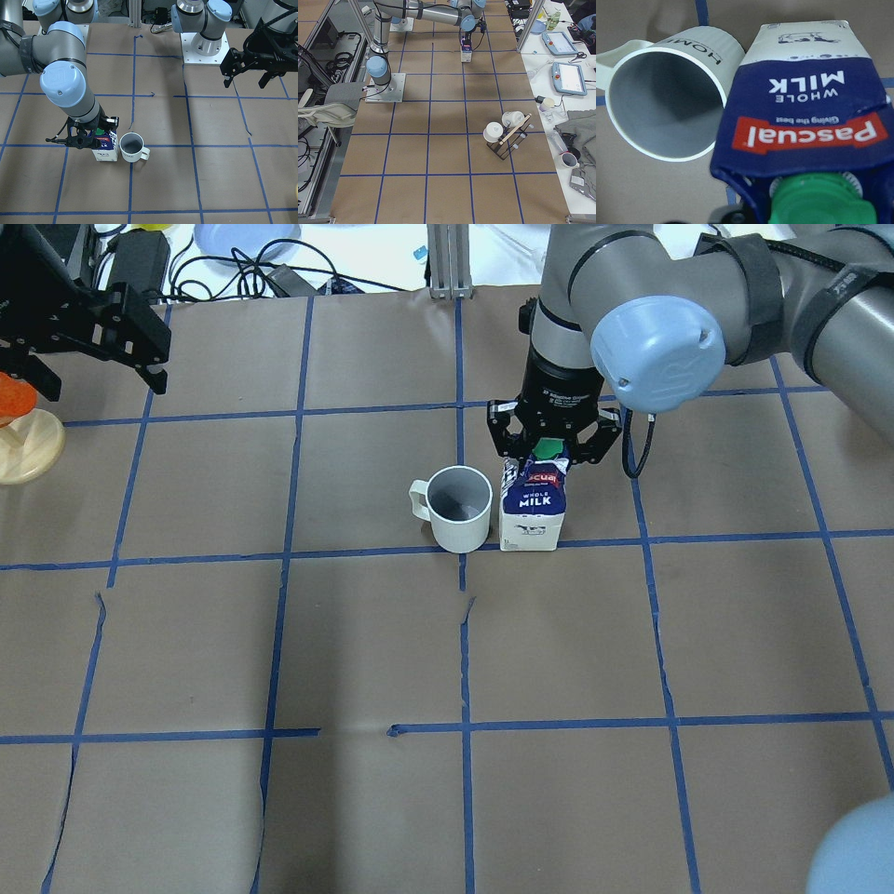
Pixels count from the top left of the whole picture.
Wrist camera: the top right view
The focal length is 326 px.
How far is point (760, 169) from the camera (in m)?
0.109
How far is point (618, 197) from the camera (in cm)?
36.2
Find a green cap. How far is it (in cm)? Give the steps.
Location: (816, 206)
Opposite edges: (771, 205), (872, 205)
Apparent span = 872 - 771 = 101 px
Physical span: about 3.3 cm
Depth = focal length * physical span / apparent span = 326 * 3.3 / 101 = 10.7 cm
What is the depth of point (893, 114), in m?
0.128
